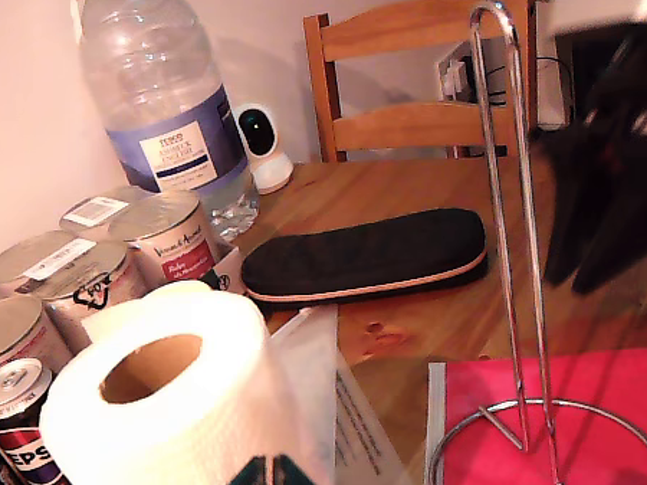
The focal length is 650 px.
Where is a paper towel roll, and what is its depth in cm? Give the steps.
Pixel: (148, 459)
Endpoints: (64, 472), (283, 376)
Size in pixels = sqrt((283 - 64)^2 + (472 - 376)^2) = 239 px
True size: about 9.4 cm
Depth = focal length * true size / size in pixels = 650 * 9.4 / 239 = 25.6 cm
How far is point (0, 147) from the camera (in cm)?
72.5
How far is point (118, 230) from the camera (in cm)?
67.2
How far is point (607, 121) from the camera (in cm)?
35.2
